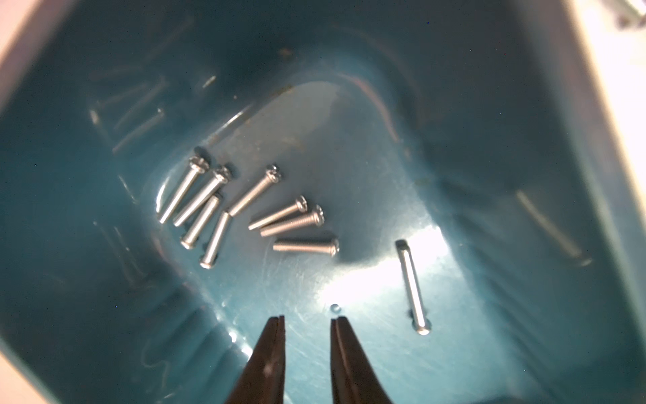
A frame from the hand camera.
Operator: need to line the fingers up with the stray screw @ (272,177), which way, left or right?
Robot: left
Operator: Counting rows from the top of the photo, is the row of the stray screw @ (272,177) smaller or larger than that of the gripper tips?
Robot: smaller
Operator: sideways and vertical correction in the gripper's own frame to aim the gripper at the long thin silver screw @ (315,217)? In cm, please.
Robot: 0.1 cm to the left, then 3.0 cm up
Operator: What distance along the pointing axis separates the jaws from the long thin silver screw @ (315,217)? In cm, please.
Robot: 3.6 cm
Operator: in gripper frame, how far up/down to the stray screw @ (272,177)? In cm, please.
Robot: 4.8 cm up
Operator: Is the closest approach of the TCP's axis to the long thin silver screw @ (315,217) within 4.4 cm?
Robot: yes
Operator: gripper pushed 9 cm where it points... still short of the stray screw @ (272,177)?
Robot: no
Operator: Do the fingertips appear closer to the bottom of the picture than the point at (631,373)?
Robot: no
